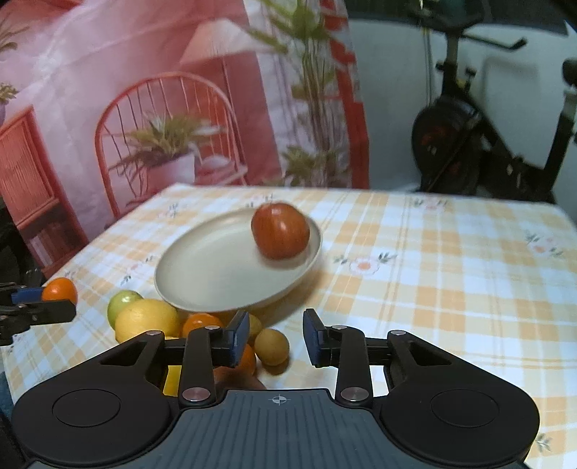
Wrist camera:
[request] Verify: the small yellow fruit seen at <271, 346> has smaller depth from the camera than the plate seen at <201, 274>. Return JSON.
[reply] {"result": true}
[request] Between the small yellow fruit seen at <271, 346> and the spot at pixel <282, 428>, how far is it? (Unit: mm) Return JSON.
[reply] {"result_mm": 144}
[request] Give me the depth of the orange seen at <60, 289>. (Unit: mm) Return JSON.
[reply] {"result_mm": 173}
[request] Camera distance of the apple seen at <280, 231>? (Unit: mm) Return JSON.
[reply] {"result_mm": 278}
